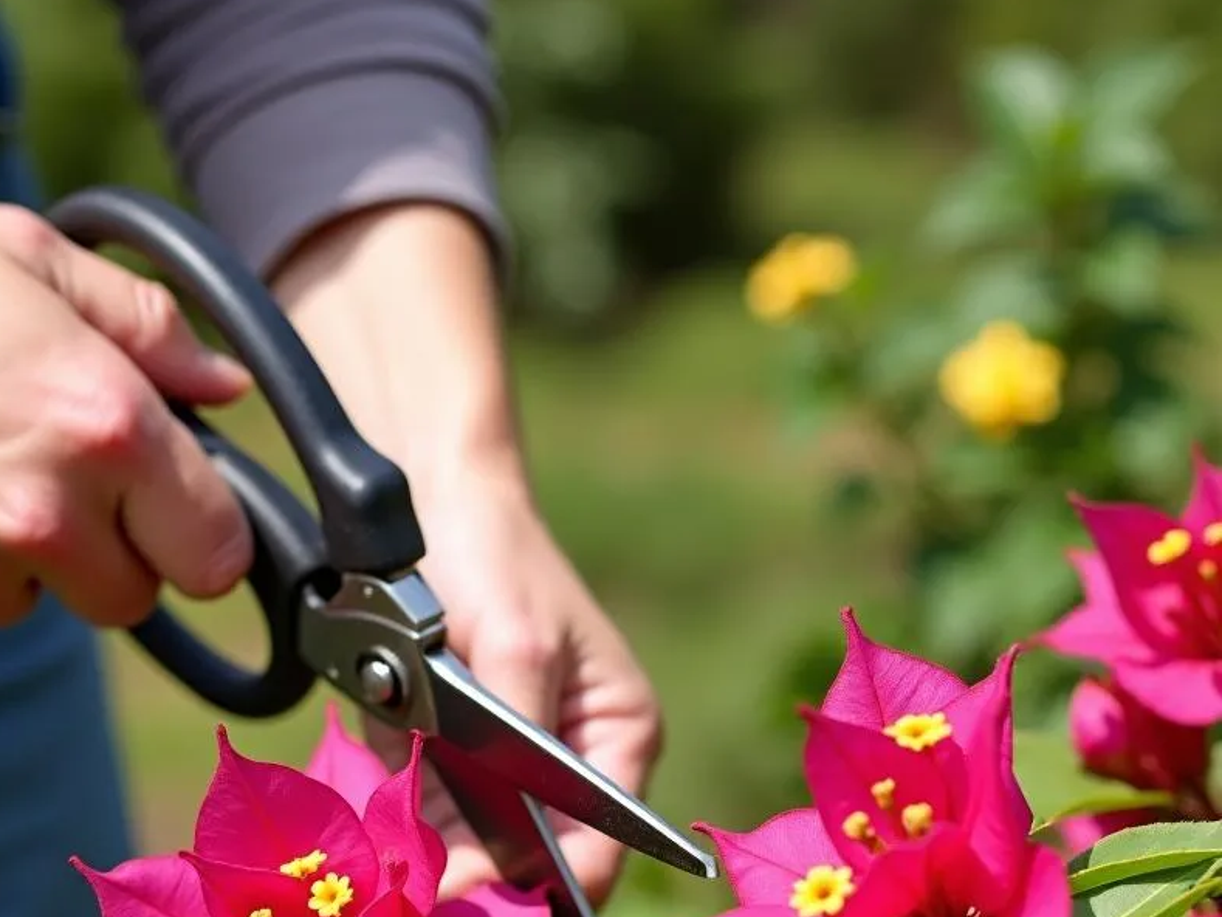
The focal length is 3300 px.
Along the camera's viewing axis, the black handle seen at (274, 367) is 71.7cm out.
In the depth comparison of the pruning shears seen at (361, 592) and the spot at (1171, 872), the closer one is the spot at (1171, 872).
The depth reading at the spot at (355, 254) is 84.4cm.
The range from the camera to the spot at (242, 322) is 72.2cm.
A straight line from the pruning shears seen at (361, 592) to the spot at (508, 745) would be 5.6cm long.
